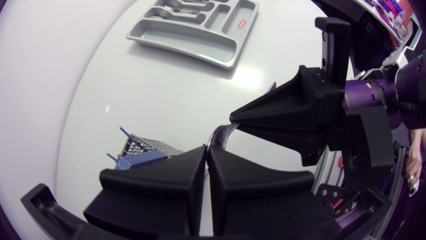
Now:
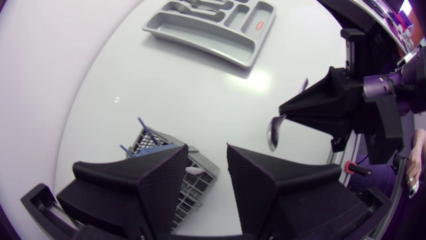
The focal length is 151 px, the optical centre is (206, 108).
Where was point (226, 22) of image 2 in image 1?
[207, 24]
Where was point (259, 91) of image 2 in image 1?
[243, 90]
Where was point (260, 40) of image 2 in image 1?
[242, 39]
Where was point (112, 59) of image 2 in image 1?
[101, 68]
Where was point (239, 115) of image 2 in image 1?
[224, 116]
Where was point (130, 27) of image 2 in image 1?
[116, 36]
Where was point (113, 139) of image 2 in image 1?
[106, 147]
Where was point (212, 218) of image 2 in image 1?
[205, 218]
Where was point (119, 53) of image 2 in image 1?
[107, 63]
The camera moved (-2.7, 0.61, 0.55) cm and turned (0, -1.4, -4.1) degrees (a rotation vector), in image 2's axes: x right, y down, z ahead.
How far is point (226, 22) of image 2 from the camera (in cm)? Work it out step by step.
Same point in image 1: (207, 24)
Lens distortion: too large to triangulate
Depth by eye ≈ 38.0 cm
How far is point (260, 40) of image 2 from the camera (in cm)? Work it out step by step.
Same point in image 1: (242, 39)
Lens distortion: too large to triangulate
Depth by eye ≈ 35.1 cm
